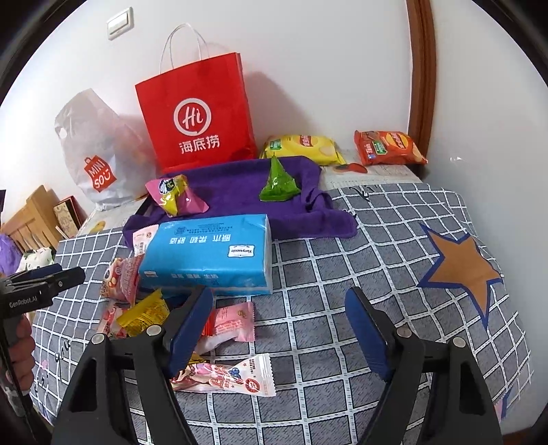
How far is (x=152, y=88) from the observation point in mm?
294

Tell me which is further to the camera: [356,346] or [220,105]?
[220,105]

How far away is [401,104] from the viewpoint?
444 mm

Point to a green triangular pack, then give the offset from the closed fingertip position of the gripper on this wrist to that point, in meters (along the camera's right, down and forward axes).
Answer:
(278, 180), offset (0.000, -0.123, 0.215)

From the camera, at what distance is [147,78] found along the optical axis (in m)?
0.355

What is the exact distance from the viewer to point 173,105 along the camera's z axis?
332 mm

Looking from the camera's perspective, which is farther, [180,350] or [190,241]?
[190,241]

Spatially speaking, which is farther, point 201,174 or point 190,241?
point 201,174

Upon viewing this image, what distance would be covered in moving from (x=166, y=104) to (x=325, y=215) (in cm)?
38.0

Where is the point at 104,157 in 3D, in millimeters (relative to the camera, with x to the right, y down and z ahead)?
(-394, -172, 333)

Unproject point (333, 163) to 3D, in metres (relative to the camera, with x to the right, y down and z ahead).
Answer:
(0.123, -0.156, 0.443)

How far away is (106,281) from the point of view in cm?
22.0

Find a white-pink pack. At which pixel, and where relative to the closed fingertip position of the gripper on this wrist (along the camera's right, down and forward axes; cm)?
[229,374], offset (-4.3, 8.3, 1.6)

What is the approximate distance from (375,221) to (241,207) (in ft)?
0.729

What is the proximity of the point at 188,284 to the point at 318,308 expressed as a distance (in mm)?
145

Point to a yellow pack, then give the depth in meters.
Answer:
[146, 313], 0.150 meters

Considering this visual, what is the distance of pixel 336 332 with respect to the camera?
0.638 ft

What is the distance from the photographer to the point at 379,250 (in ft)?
0.860

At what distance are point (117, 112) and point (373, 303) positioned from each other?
730 millimetres

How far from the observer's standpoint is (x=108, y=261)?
28.7cm

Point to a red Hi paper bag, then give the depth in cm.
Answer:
(199, 112), 35.2 cm

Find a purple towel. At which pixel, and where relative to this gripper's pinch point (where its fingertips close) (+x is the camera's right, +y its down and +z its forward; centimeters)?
[232, 192], offset (-9.0, -11.5, 26.9)

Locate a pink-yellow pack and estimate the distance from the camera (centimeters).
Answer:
[176, 195], 33.0 centimeters
